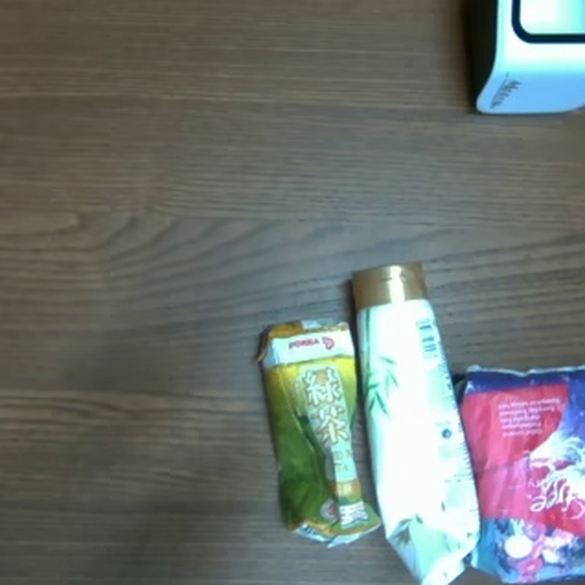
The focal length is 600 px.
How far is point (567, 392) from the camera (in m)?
0.369
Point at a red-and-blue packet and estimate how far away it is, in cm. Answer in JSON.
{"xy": [567, 424], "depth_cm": 36.1}
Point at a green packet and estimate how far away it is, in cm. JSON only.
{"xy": [309, 355], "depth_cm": 37.1}
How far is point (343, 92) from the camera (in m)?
0.449
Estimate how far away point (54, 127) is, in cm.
42.8
